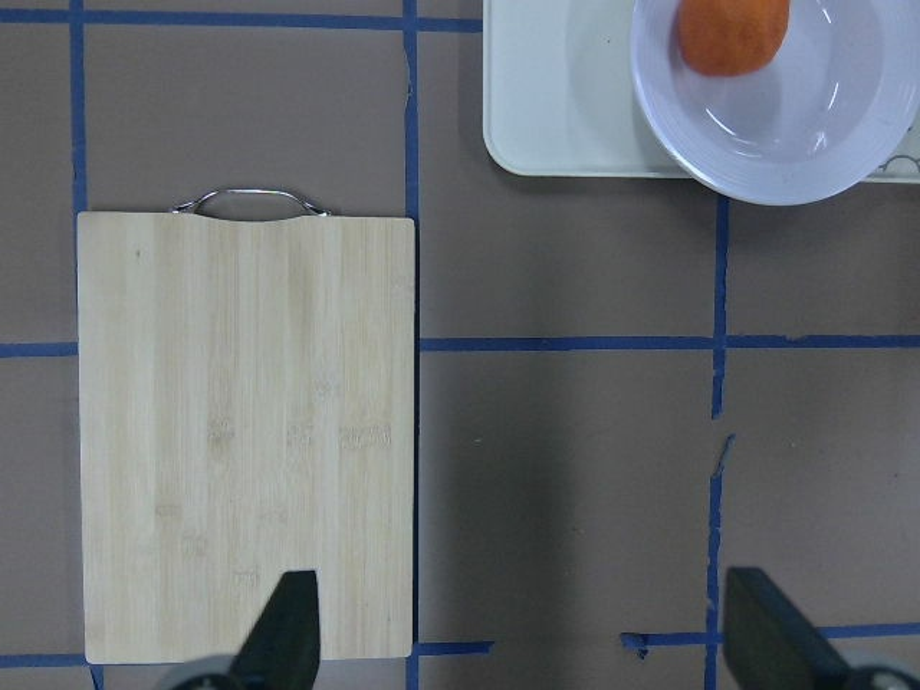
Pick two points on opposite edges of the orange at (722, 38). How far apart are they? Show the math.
True size ≈ 6.9 cm
Opposite edges: (679, 38), (782, 38)
Size in pixels = 782 − 679 = 103 px
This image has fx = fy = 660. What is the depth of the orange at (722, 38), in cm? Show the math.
Depth = focal length × true size ÷ size in pixels = 660 × 6.9 ÷ 103 = 44.2 cm
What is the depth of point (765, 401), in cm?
52.8
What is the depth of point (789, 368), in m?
0.528
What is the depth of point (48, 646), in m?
0.499
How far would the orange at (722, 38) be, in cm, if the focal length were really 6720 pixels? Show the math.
Depth = focal length × true size ÷ size in pixels = 6720 × 6.9 ÷ 103 = 450.2 cm
